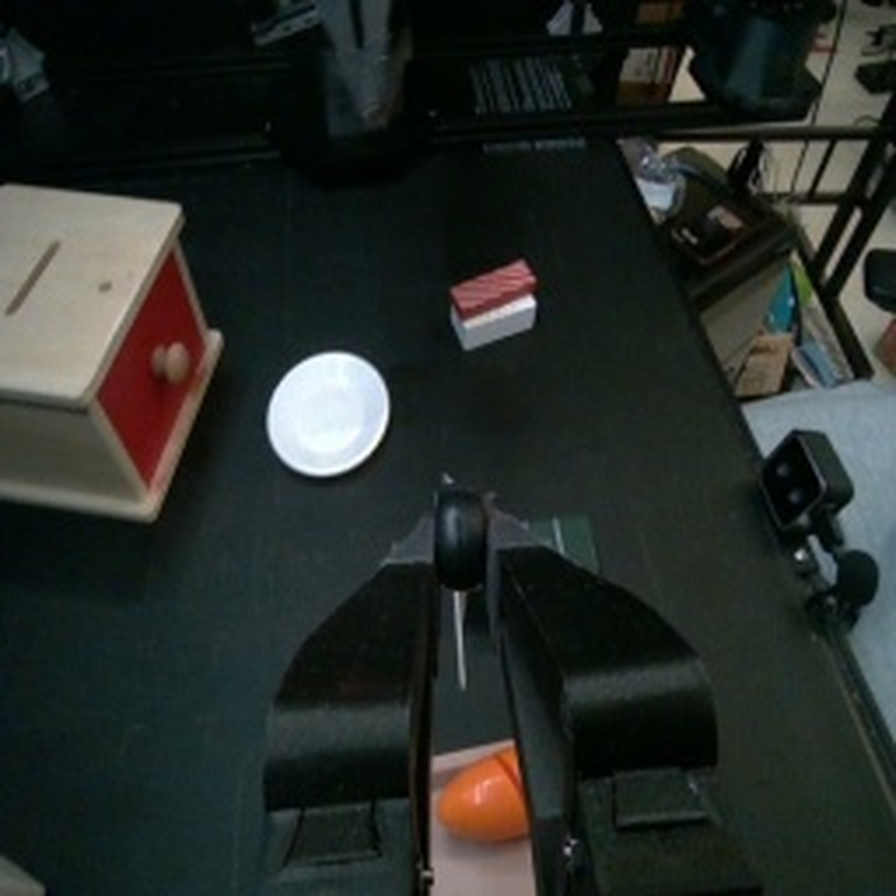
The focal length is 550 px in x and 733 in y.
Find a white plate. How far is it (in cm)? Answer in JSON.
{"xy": [327, 414], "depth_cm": 44.8}
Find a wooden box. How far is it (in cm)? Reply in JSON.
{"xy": [106, 348], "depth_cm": 33.5}
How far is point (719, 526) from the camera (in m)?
0.413
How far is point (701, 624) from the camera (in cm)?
37.5
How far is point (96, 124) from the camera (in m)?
0.654
